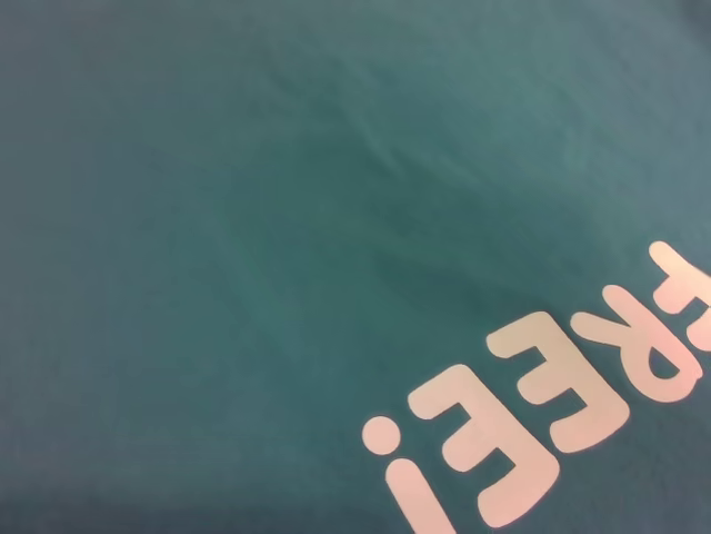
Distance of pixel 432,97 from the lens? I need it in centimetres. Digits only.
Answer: 33.3
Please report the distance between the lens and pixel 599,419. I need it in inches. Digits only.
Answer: 9.9
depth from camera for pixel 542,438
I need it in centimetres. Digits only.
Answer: 24.4
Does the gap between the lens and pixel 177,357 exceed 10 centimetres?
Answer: yes
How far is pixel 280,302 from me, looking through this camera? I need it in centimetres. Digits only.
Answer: 26.3
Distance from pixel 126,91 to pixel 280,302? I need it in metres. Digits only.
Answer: 0.131
